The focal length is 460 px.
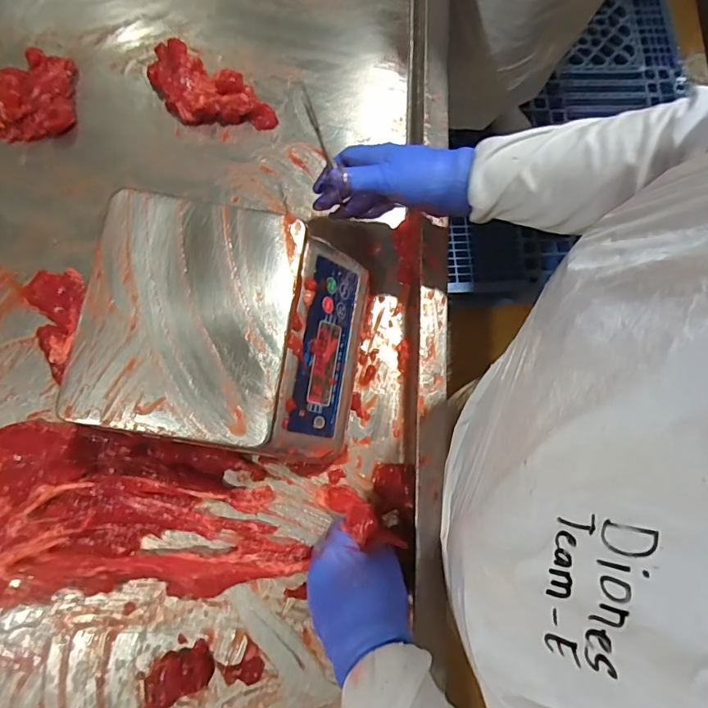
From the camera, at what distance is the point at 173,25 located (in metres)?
0.622

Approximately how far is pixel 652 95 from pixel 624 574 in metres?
1.547

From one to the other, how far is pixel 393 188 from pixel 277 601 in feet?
1.467

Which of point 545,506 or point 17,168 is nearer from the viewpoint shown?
point 545,506

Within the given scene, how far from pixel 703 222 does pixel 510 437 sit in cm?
13.6

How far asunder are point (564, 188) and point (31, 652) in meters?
0.695

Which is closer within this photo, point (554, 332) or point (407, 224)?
point (554, 332)

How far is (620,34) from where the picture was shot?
4.155 ft

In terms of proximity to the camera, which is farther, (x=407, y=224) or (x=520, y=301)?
(x=520, y=301)

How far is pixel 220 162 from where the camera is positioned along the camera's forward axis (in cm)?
58.1

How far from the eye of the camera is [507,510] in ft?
0.721

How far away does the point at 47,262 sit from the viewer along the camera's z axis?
55.3cm

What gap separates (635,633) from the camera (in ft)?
0.483

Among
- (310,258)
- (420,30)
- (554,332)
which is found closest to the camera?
(554,332)

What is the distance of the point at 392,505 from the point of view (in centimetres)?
50.8

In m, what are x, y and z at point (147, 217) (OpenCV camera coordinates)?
(-0.196, -0.129, 0.436)

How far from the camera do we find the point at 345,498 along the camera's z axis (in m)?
0.502

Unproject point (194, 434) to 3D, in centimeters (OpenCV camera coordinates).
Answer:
(-14.0, 7.1, 40.4)

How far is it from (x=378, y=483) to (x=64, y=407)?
321mm

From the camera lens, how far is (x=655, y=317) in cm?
18.5

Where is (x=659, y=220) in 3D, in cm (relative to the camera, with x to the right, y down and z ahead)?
(15.8, -6.9, 23.7)

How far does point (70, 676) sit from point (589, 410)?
57.1 cm

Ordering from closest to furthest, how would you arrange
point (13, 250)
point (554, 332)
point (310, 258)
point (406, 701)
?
1. point (554, 332)
2. point (406, 701)
3. point (310, 258)
4. point (13, 250)
